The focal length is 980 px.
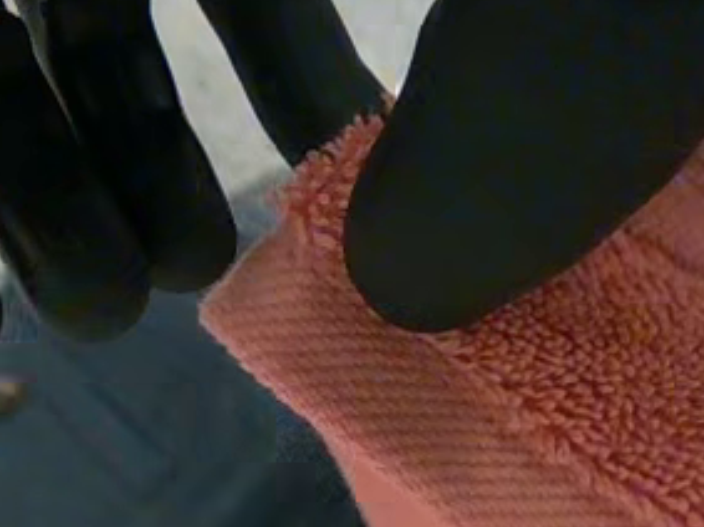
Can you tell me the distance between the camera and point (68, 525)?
260 millimetres

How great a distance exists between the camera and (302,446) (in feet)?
0.89

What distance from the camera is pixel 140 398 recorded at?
0.941 feet

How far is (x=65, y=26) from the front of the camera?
129 mm
